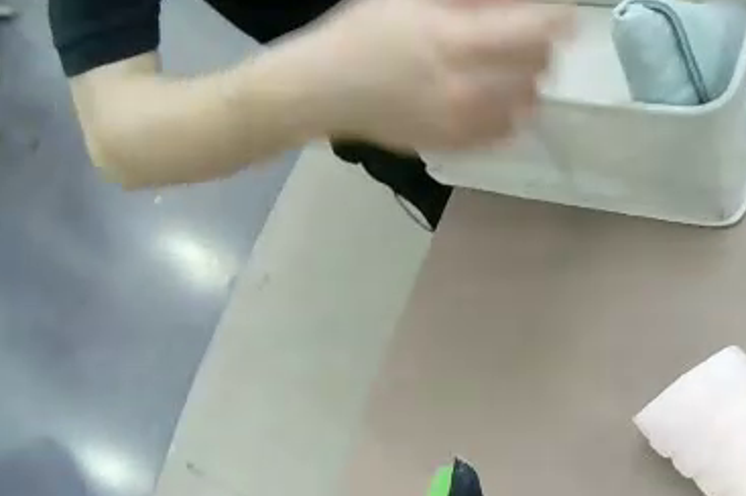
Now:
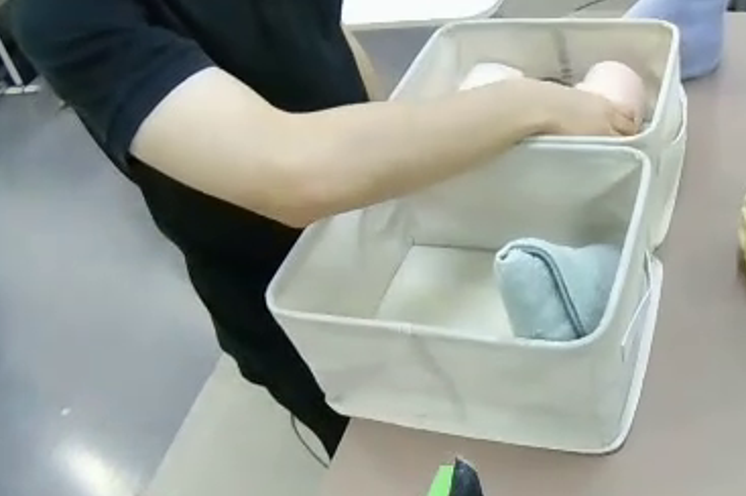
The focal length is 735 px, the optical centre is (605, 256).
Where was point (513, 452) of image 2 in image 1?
[626, 223]
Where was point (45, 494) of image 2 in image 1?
[141, 285]
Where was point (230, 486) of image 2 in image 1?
[327, 257]
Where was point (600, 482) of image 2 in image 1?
[718, 258]
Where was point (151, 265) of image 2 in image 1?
[238, 42]
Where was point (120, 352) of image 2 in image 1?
hidden
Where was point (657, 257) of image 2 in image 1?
out of view
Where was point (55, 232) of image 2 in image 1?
hidden
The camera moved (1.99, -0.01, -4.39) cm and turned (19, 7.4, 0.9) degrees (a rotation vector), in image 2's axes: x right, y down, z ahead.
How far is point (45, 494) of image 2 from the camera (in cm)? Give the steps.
Same point in image 1: (141, 285)
Lens distortion: too large to triangulate
Estimated depth ≈ 153.9 cm
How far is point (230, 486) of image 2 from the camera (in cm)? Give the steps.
Same point in image 1: (327, 257)
Lens distortion: too large to triangulate
Estimated depth ≈ 154.7 cm
